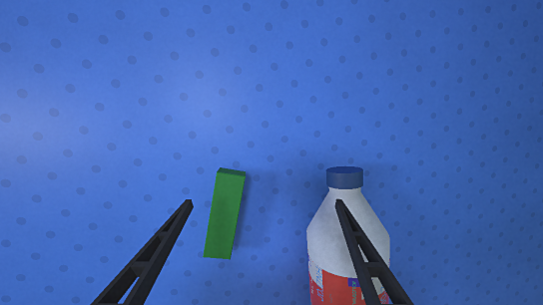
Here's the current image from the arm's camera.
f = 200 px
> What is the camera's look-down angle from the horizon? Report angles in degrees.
81
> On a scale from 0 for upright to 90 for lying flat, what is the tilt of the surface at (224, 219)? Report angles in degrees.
90
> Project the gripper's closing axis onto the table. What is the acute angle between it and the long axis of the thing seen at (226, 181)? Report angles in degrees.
78
